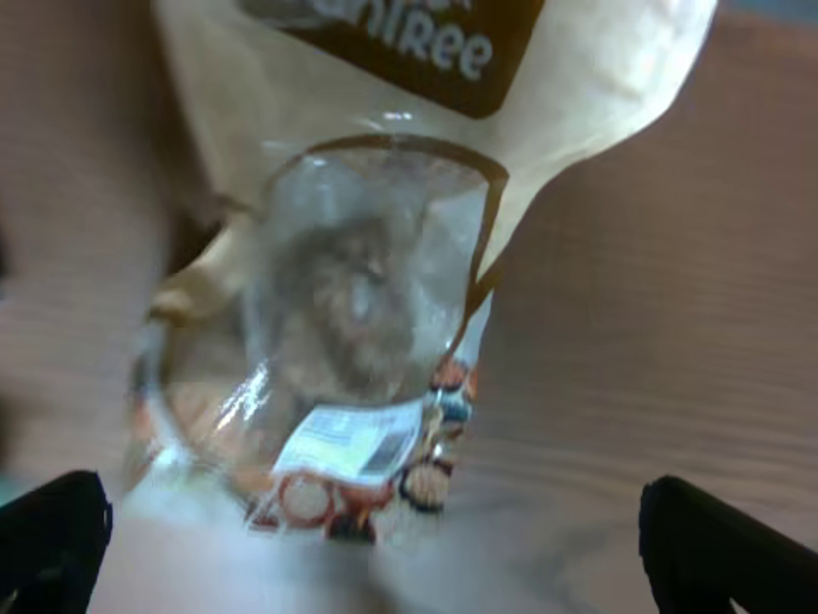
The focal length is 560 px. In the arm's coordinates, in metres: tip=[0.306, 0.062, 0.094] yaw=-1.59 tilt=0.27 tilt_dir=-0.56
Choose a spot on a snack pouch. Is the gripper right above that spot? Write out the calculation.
Snack pouch: pixel (365, 307)
Where the gripper would land: (335, 368)
Offset right in the picture ~ 0.011 m
Offset up in the picture ~ 0.016 m
Picture right, in the arm's axes = (cos(yaw), sin(yaw)) = (cos(-1.59), sin(-1.59)) = (-0.019, -1.000)
Picture up, in the arm's axes = (-sin(yaw), cos(yaw)) = (1.000, -0.019)
Move = offset right * picture right + offset up * picture up = 0.011 * (-0.019, -1.000) + 0.016 * (1.000, -0.019) = (0.016, -0.011) m
New position = tip + move = (0.306, 0.062) + (0.016, -0.011) = (0.322, 0.051) m
Length of the move = sqrt(0.016**2 + (-0.011)**2) = 0.019 m
Lined up (within 0.02 m)? 0.019 < 0.02, so yes
